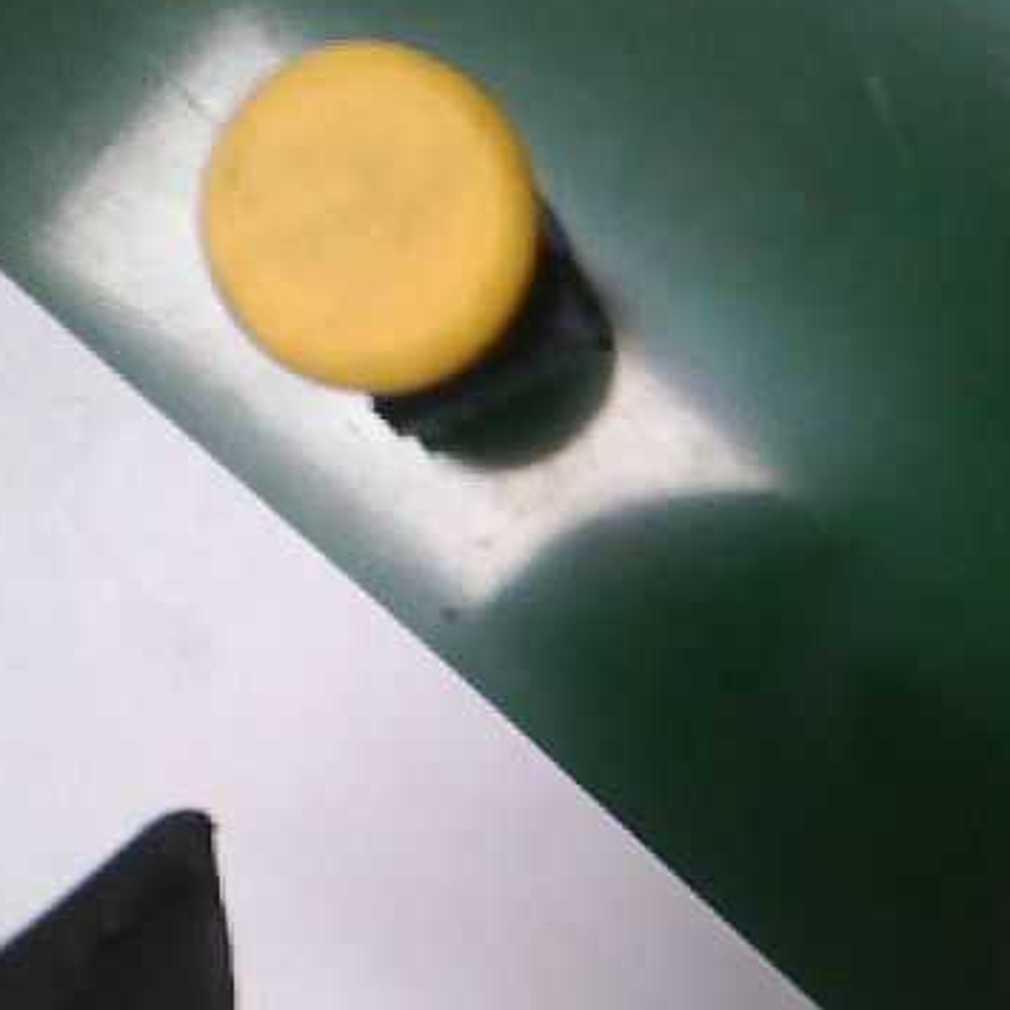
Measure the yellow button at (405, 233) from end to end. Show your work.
Real size ≈ 4.3 cm
Edges: (217, 139), (523, 292)
Apparent size = √((523 − 217)² + (292 − 139)²) = 342 px
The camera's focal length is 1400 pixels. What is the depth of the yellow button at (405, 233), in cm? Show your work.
Distance from the camera = focal length × real size / apparent size = 1400 × 4.3 / 342 = 17.6 cm
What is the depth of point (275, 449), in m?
0.23
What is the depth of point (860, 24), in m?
0.22
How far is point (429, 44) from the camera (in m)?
0.23
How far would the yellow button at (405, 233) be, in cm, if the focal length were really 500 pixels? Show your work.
Distance from the camera = focal length × real size / apparent size = 500 × 4.3 / 342 = 6.3 cm
